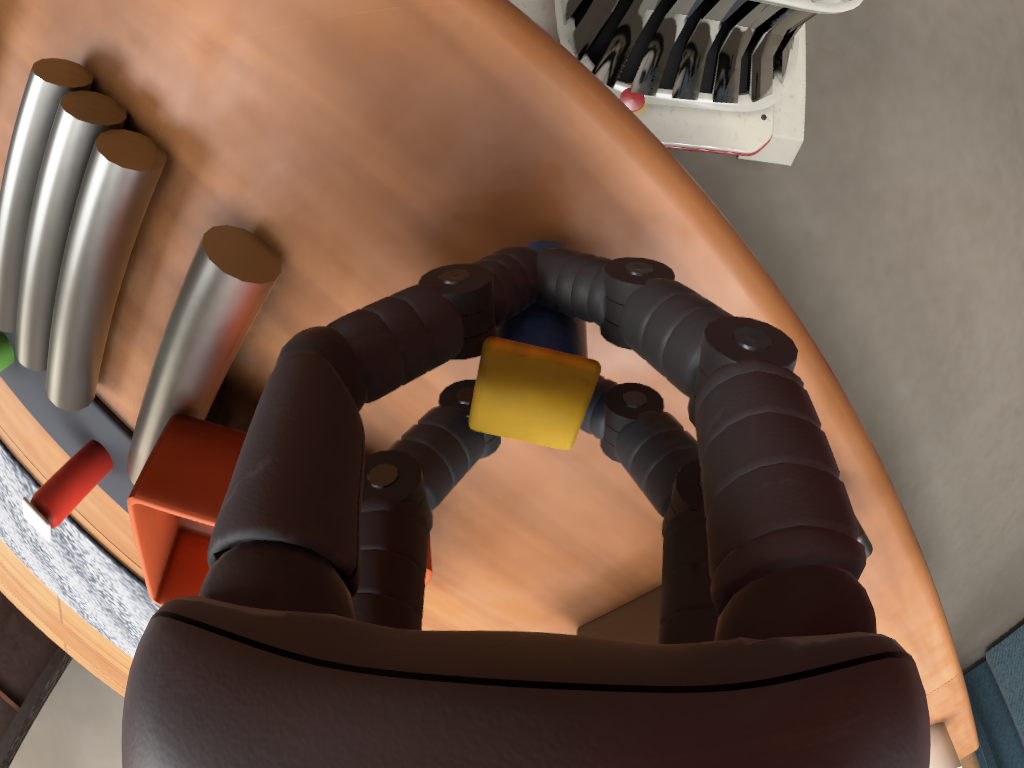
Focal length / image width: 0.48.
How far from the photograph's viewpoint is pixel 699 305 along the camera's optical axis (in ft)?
0.29

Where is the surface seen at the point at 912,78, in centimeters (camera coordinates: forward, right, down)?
(61.7, 82.1, -62.6)

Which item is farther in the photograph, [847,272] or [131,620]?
[847,272]

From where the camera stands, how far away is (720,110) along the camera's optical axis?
0.54 meters

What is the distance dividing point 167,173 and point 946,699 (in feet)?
3.12

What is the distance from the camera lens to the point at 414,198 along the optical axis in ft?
0.55

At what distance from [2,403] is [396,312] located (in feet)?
1.51

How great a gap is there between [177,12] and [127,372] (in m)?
0.20

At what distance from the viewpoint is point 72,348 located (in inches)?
7.09

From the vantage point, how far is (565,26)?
1.662 feet

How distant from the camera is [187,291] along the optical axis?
0.519ft

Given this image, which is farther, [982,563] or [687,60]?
[982,563]

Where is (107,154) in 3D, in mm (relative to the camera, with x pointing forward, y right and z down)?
(132, -162, -92)

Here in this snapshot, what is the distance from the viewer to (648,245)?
0.17 meters

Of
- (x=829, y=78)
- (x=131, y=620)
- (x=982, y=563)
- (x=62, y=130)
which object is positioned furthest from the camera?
(x=982, y=563)

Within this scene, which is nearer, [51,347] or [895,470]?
[51,347]

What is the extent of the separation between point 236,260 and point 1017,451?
200.3 centimetres

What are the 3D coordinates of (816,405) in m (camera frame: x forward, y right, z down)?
(0.193, 0.139, 0.010)

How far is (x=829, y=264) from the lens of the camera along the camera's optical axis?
0.84m

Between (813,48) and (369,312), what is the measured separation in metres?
1.02

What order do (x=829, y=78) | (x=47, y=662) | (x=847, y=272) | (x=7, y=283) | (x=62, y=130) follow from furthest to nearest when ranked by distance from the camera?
(x=47, y=662), (x=847, y=272), (x=829, y=78), (x=7, y=283), (x=62, y=130)

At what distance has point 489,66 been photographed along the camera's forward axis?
0.470 feet

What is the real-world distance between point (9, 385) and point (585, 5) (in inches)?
28.29
